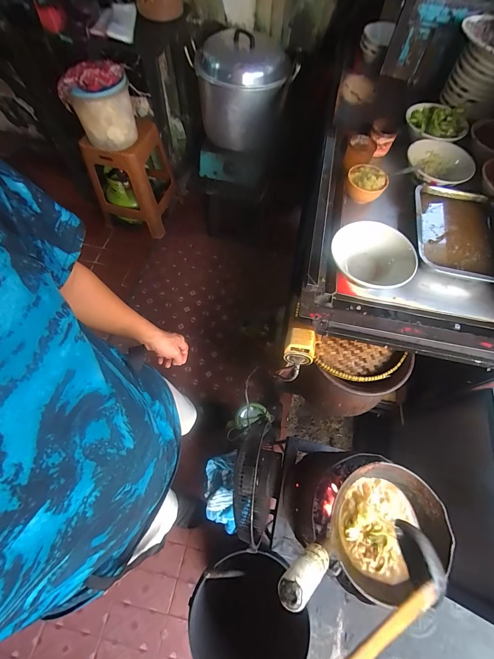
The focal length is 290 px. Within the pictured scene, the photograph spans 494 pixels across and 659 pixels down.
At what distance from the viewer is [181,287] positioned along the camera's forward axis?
1.54m

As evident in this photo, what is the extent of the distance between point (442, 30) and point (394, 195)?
373 mm

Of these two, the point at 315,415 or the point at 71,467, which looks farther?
the point at 315,415

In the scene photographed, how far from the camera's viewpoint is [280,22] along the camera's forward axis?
119.0 cm

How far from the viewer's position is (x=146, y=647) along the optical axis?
3.190ft

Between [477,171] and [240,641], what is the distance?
1352 millimetres

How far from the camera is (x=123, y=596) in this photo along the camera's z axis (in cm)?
101.2

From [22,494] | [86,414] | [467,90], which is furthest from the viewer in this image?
[467,90]

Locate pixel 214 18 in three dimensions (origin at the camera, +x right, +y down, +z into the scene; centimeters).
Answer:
(-13.6, -130.3, 122.4)

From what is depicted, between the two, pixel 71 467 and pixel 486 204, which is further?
pixel 486 204

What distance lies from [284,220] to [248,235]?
0.25 meters

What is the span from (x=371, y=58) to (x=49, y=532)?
126.0 cm

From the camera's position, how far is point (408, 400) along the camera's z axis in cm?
106.7

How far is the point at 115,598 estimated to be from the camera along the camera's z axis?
101.1cm

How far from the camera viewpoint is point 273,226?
1.75 metres

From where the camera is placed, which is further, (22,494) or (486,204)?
(486,204)

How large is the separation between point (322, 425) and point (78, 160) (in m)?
1.77

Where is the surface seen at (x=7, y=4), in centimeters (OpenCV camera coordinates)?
(-81.3, -110.3, 99.1)

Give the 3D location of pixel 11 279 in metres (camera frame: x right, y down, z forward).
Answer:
(-0.160, -0.034, 0.198)

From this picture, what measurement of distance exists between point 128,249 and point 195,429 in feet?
3.56

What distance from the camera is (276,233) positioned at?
1.77 m

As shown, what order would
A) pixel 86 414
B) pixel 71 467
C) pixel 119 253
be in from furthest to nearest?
pixel 119 253 > pixel 86 414 > pixel 71 467

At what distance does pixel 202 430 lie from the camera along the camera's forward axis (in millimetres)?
1253
